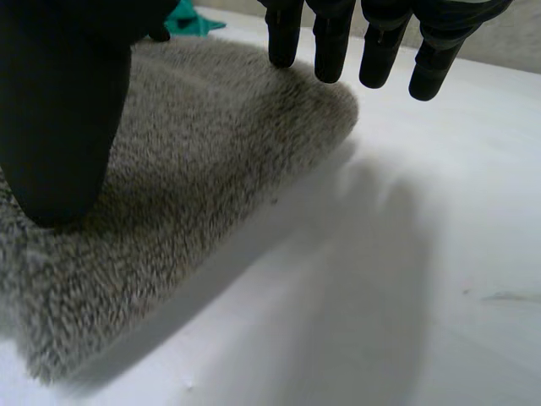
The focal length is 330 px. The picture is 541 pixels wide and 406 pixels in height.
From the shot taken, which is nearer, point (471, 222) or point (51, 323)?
point (51, 323)

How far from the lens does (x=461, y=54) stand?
0.537 meters

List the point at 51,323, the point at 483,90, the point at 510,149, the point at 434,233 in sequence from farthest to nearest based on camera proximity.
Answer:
the point at 483,90, the point at 510,149, the point at 434,233, the point at 51,323

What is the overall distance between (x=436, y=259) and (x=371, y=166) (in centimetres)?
8.0

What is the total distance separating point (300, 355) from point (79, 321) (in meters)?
0.070

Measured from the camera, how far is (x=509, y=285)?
0.143 m

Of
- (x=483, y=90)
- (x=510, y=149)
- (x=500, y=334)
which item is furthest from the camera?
(x=483, y=90)

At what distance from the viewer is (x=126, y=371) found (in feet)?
0.349

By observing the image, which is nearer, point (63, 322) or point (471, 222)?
point (63, 322)

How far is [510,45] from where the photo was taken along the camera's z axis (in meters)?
0.496

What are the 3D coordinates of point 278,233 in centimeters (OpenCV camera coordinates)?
(0.5, 1.6, 16.1)

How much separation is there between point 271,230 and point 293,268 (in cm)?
2.5

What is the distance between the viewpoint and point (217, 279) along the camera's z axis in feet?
0.457

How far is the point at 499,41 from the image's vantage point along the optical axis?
0.502 meters

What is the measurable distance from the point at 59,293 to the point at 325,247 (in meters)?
0.106

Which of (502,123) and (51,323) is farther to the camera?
(502,123)

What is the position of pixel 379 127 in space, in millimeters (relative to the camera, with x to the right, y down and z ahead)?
(89, -59, 267)

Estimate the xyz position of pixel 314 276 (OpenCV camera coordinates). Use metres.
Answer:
(0.020, 0.032, 0.142)

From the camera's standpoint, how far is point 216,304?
5.11 inches

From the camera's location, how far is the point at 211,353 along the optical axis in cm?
11.5

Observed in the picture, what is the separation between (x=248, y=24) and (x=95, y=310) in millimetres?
659

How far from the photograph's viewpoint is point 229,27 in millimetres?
582
